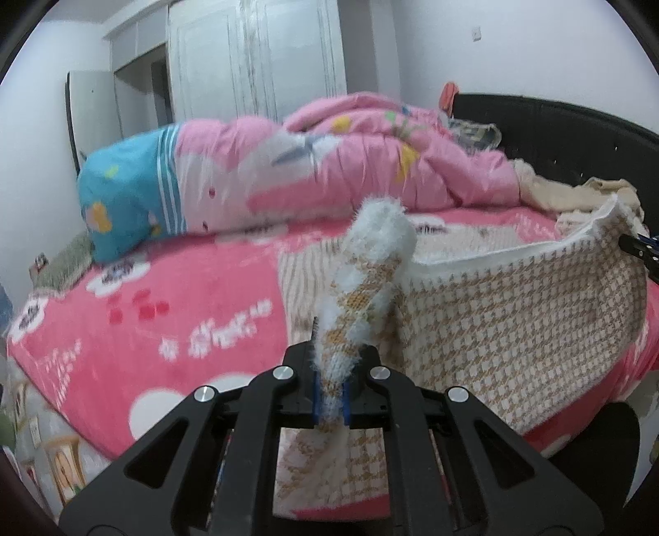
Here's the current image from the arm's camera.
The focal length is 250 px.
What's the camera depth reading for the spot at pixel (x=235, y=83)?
170.8 centimeters
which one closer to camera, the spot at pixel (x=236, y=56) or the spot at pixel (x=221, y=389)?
The spot at pixel (x=221, y=389)
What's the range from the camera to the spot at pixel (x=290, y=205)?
57.4 centimeters
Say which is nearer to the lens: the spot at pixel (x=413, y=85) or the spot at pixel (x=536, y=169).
The spot at pixel (x=536, y=169)
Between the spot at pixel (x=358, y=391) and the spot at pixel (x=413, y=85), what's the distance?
273.3 centimeters
